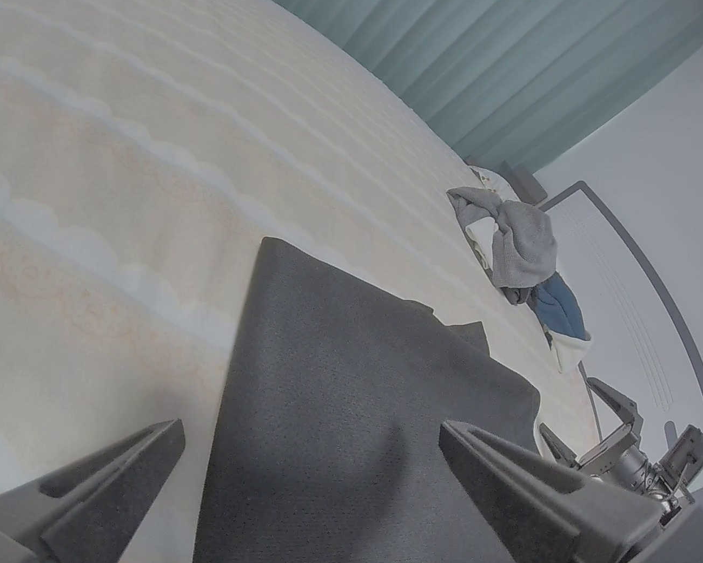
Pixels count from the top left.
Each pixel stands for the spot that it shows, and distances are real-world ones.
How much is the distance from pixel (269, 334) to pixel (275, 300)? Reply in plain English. 0.7 inches or so.
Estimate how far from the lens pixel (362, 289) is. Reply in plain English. I'd say 6.2 inches.
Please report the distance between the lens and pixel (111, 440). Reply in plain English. Roughly 2.3 inches from the viewpoint.
